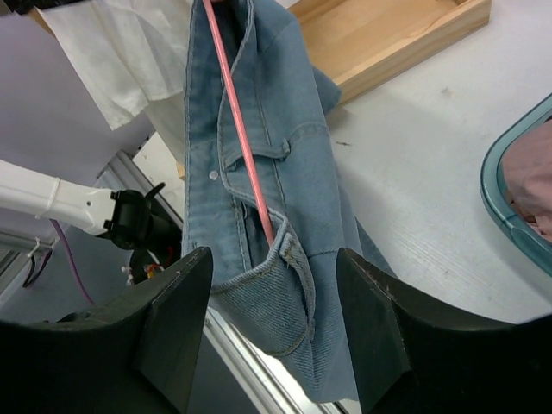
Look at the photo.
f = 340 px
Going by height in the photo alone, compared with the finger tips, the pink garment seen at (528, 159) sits higher.
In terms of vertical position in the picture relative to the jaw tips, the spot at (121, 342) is further down.
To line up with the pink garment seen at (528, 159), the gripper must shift right.
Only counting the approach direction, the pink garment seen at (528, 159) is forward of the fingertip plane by 0.174m.
